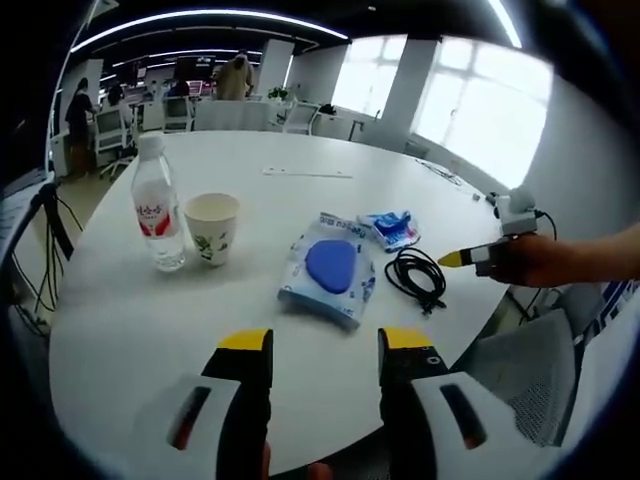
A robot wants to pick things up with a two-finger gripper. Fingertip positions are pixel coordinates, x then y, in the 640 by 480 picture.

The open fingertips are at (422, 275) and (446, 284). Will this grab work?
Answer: Yes

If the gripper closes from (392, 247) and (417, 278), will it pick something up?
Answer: Yes

